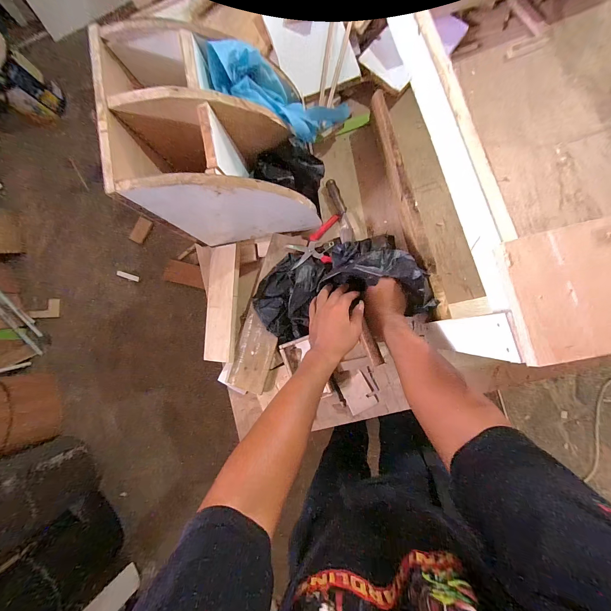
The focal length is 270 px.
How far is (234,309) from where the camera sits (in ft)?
2.13

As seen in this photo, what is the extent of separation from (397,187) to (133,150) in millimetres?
497

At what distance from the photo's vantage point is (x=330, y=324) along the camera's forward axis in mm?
462

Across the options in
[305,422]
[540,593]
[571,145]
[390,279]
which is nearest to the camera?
[540,593]

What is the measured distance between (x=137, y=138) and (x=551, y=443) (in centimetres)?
173.9

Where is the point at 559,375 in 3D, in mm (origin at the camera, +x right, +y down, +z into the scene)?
(1079, 299, 1167)

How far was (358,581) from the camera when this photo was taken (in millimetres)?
296

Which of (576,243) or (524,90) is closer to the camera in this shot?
(576,243)

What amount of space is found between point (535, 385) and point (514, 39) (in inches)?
48.48

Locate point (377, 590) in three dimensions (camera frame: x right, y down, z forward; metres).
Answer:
(0.077, 0.306, 0.294)

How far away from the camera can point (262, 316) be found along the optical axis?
2.056ft

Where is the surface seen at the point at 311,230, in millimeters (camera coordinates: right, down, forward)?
(15, -180, 661)

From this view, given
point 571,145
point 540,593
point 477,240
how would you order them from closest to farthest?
point 540,593
point 477,240
point 571,145

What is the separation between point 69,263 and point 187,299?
705mm

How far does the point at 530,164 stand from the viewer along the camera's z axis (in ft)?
1.99

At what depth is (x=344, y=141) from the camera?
0.68m

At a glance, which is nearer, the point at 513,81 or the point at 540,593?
the point at 540,593

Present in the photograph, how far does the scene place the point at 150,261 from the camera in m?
1.43

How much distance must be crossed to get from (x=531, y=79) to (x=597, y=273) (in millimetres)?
647

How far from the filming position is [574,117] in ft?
1.95

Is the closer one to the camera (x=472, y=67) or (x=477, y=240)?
(x=477, y=240)

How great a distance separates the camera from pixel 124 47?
457 mm

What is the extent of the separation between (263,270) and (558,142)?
0.71 meters
